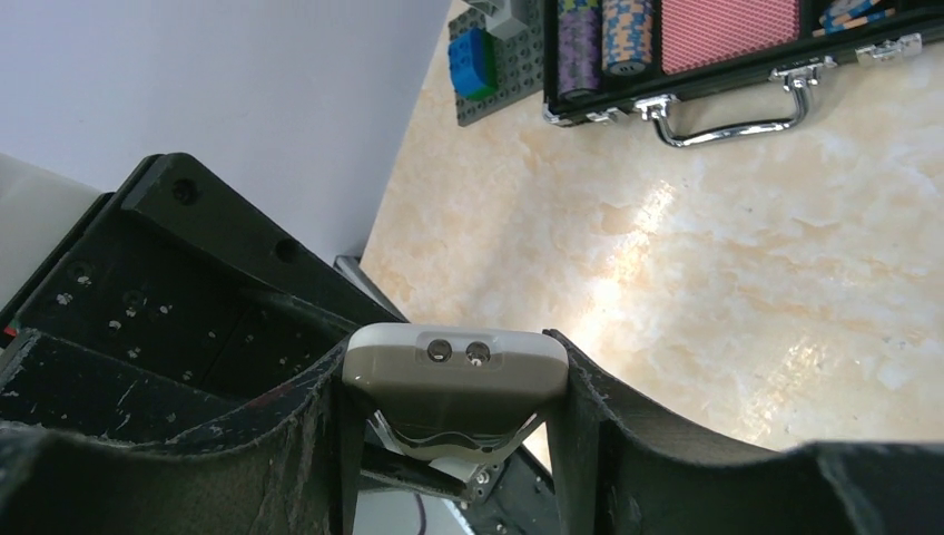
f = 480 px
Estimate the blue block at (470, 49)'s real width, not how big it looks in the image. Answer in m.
0.045 m

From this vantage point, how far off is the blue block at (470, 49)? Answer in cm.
48.7 cm

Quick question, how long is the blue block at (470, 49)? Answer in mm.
64 mm

